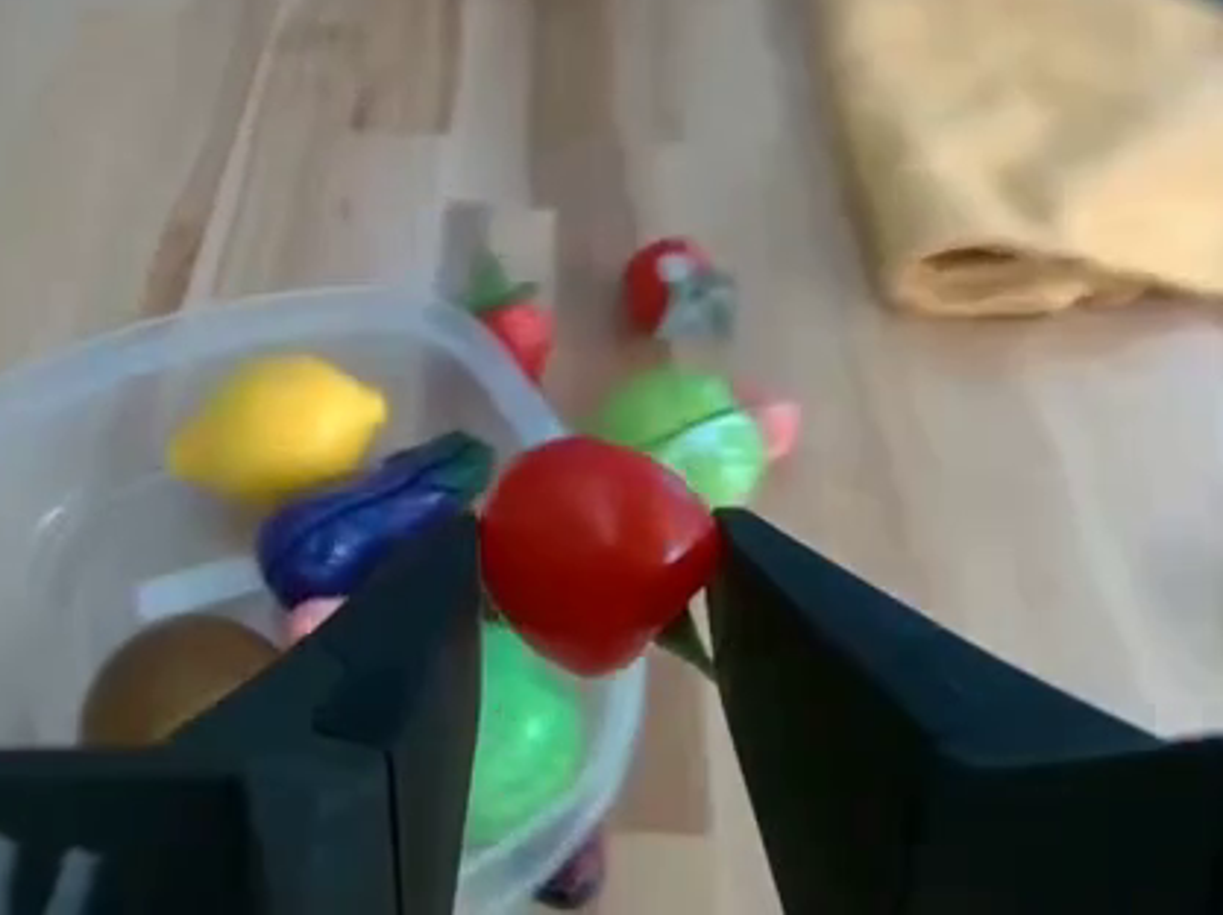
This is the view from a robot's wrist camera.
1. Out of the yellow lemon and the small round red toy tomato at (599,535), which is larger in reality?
The yellow lemon
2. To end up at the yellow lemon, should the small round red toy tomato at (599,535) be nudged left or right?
Left
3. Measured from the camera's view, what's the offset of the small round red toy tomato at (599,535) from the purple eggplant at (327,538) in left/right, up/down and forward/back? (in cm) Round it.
Right: 6 centimeters; up: 2 centimeters; back: 14 centimeters
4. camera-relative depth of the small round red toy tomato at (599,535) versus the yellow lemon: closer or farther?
Closer
